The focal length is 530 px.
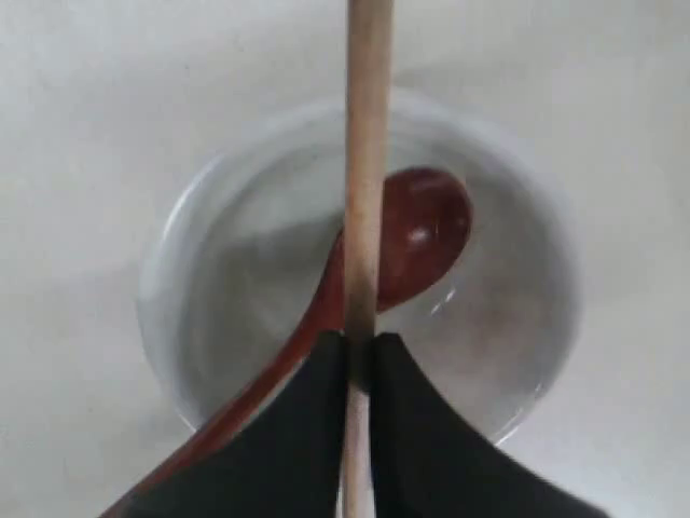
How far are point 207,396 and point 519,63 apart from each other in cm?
15.1

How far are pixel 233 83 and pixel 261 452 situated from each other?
0.454 ft

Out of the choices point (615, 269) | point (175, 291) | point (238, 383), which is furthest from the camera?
point (615, 269)

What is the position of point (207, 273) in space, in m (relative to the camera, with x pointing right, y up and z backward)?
(-0.045, -0.012, -0.177)

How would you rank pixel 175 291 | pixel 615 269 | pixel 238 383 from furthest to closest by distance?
pixel 615 269, pixel 238 383, pixel 175 291

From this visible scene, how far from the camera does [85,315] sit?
21.1cm

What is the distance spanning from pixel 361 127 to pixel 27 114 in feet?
0.45

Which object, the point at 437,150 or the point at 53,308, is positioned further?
the point at 53,308

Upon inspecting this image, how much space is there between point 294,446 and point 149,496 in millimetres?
20

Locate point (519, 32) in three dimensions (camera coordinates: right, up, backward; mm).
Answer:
(58, 68, -178)

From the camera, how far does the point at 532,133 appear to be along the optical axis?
0.19m

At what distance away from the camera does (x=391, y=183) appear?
17.9cm

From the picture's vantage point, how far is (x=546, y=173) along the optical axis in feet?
0.65

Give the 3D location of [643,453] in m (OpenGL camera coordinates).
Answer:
(0.144, -0.104, -0.258)

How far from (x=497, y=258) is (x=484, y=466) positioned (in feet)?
0.42

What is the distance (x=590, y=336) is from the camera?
0.753 ft

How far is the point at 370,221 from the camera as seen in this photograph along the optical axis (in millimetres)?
104

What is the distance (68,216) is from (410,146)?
0.12 meters

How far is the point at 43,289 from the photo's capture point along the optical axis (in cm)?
20.5

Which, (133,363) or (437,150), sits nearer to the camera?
(437,150)

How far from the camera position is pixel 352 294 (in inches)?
4.34

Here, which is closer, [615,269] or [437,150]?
[437,150]

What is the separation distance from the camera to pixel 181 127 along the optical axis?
18.4cm
